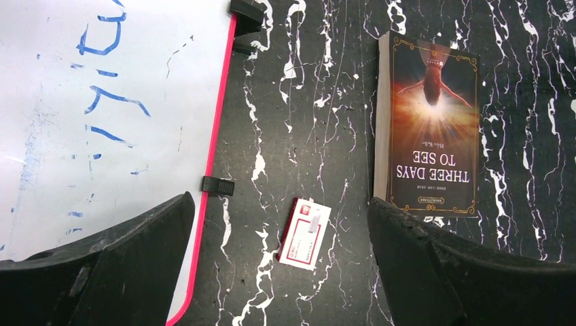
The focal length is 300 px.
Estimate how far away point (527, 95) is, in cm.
40.4
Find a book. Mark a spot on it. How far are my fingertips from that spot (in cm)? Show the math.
Where the fingertips would meet: at (278, 200), depth ≈ 14.9 cm
Book: at (426, 153), depth ≈ 34.6 cm
Ahead = object depth − fingertip depth = 34.6 − 14.9 = 19.7 cm
Right of the fingertips ≈ 17.3 cm
Down from the fingertips ≈ -3.3 cm
Distance = √(ahead² + right² + down²) = √(19.7² + 17.3² + (-3.3)²) = 26.4 cm
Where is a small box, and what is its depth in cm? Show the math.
Position in the image: (306, 225)
Opposite edges: (294, 266), (313, 202)
Span in the image = √((313 − 294)² + (266 − 202)²) = 67 px
Real span ≈ 6.8 cm
Distance from the camera = focal length × real span ÷ span in the image = 300 × 6.8 ÷ 67 = 30.4 cm
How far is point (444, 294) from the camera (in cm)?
7.8
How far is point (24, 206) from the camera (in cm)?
15.9
